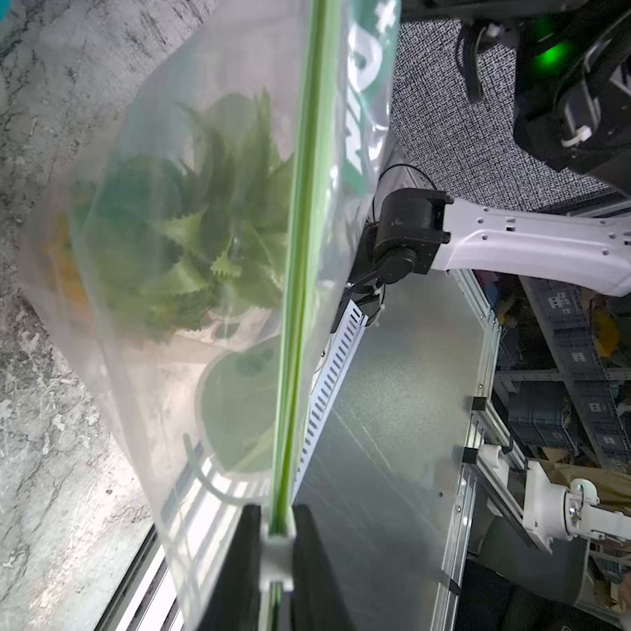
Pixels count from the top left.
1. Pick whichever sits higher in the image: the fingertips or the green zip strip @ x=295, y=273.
In the image, the green zip strip @ x=295, y=273 appears higher than the fingertips.
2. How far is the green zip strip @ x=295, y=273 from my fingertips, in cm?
Looks like 6.7cm.
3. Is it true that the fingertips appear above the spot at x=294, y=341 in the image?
No.
